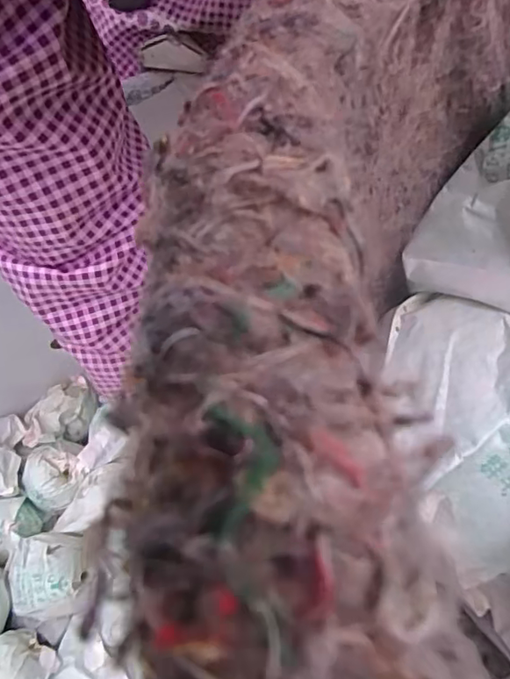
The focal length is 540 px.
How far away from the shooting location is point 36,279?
1.029 feet

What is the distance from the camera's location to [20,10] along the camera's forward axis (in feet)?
0.710

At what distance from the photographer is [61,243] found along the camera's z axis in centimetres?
29.4

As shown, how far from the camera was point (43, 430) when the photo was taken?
0.670 m

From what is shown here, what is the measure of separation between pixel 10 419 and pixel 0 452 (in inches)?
2.29

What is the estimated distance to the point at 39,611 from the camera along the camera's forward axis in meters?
0.587

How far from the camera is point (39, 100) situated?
238mm

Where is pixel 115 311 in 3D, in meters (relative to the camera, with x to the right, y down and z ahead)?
(-0.094, -0.018, 0.347)

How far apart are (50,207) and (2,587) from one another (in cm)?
51.4

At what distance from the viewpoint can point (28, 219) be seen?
28.0cm

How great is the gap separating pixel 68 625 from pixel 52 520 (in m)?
0.127

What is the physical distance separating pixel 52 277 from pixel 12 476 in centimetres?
44.5

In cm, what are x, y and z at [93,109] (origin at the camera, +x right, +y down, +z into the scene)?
(-8.3, -11.5, 26.6)

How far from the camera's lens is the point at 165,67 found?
45.8 cm

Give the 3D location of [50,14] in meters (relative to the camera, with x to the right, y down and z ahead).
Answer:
(-0.087, -0.135, 0.220)

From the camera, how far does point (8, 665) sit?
0.547 metres
